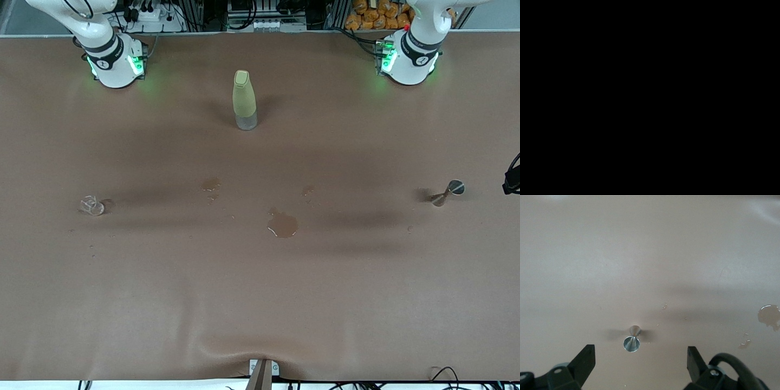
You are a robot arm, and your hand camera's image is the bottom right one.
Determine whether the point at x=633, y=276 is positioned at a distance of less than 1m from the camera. yes
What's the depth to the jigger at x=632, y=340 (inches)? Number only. 18.5
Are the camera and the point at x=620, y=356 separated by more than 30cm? yes
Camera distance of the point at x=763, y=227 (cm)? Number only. 54.0
